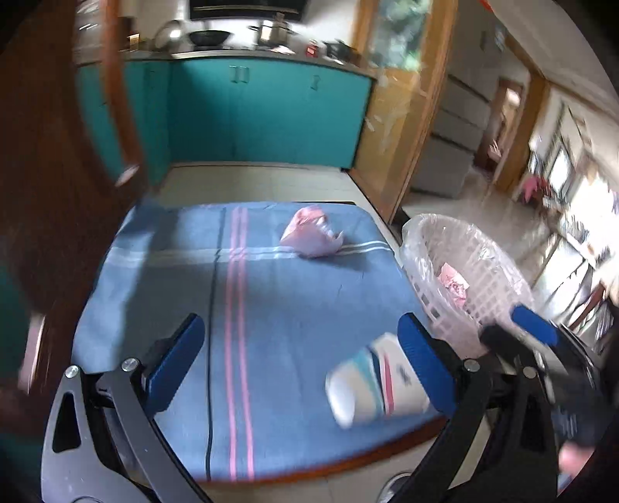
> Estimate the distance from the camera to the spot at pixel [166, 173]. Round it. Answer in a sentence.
From the viewpoint of this photo, the spot at pixel [166, 173] is 1.28 m away.
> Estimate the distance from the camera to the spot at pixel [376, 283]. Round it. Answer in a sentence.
From the viewpoint of this photo, the spot at pixel [376, 283] is 0.31 m away.
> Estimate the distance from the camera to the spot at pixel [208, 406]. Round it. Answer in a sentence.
From the viewpoint of this photo, the spot at pixel [208, 406] is 0.17 m away.
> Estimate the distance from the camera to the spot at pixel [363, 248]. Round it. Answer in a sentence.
From the viewpoint of this photo, the spot at pixel [363, 248] is 0.35 m away.
